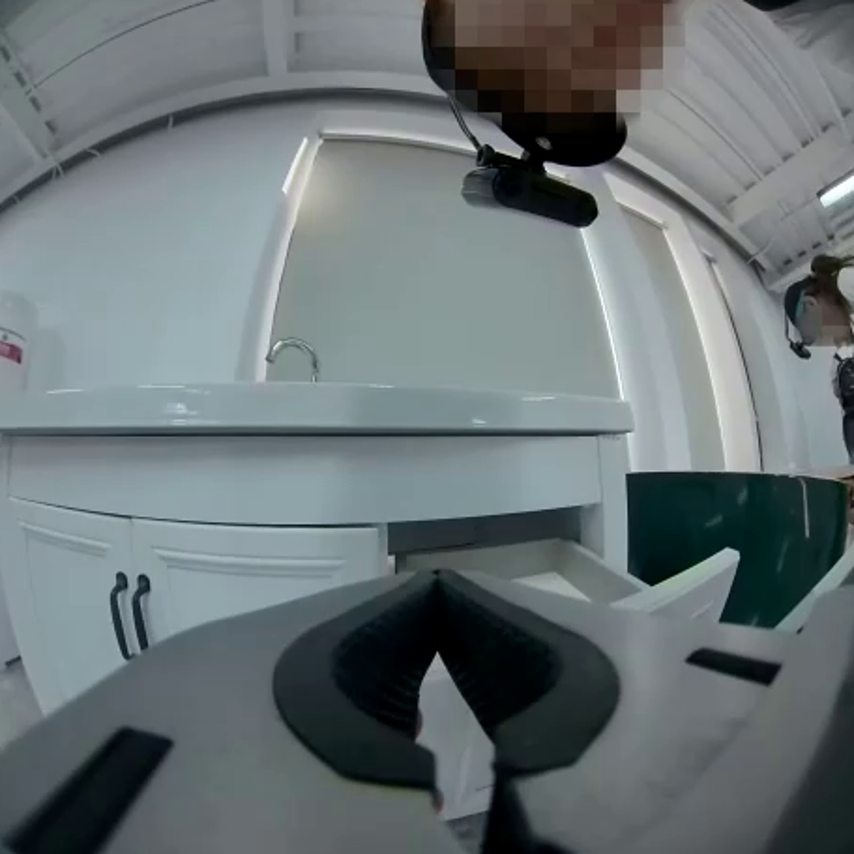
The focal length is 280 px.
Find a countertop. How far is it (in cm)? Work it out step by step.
Position in the image: (308, 409)
Opposite edges: (309, 384), (309, 433)
Span in the image = 433 − 384 = 49 px
True span ≈ 4.8 cm
Depth = focal length × true span / span in the image = 280 × 4.8 / 49 = 27.4 cm
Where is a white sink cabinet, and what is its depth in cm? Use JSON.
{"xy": [195, 544], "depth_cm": 23.5}
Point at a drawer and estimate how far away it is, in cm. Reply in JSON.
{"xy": [587, 570], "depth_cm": 33.8}
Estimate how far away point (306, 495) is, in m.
0.269
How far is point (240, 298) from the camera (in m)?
0.744
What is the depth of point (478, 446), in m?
0.316
